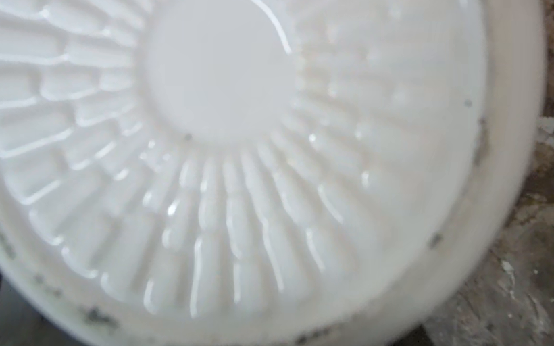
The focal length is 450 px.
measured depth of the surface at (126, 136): 0.069 m
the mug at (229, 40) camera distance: 0.064 m
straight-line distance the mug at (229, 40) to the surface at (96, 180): 0.027 m
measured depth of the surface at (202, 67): 0.066 m
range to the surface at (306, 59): 0.062 m
